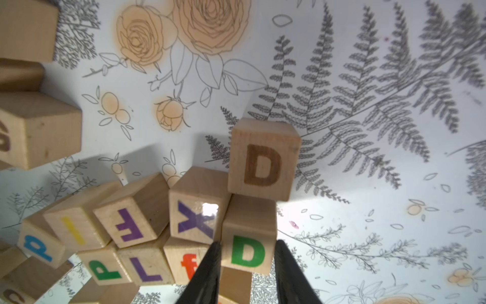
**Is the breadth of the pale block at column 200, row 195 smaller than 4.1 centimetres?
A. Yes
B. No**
A. Yes

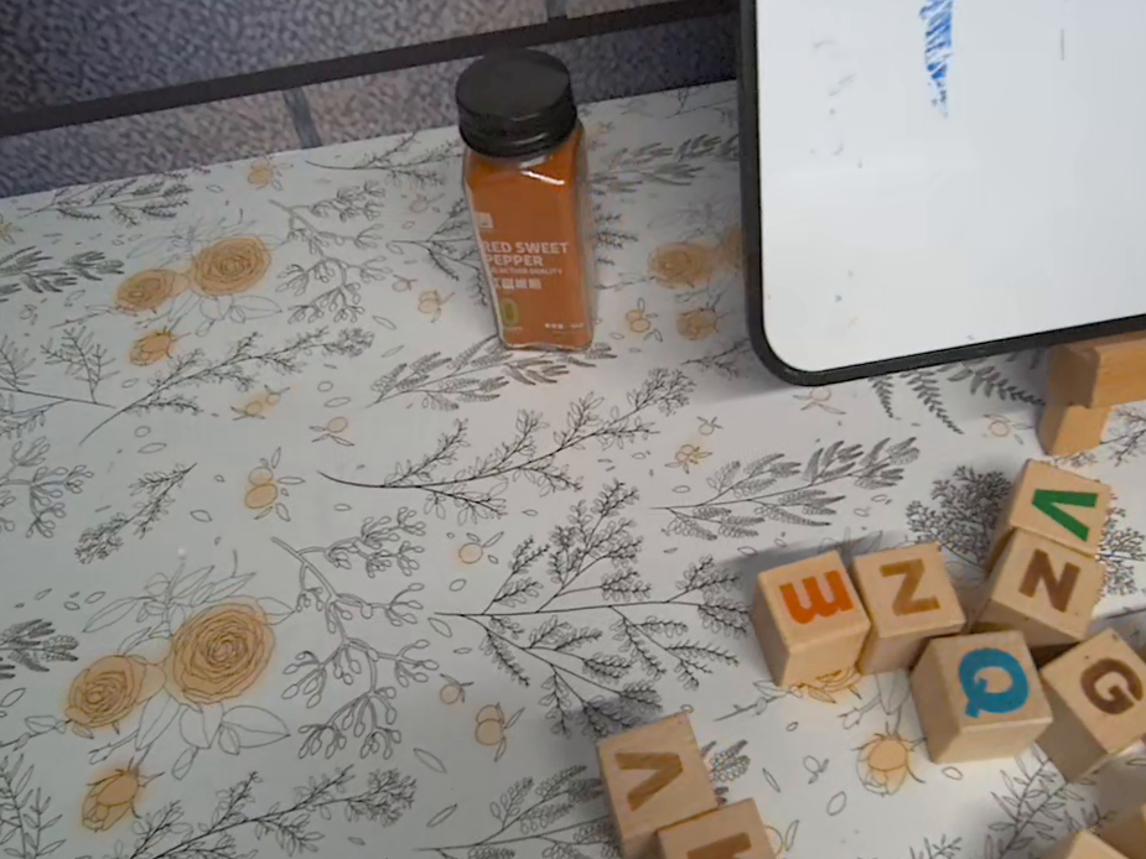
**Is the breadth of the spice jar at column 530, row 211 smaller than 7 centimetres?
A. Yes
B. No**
A. Yes

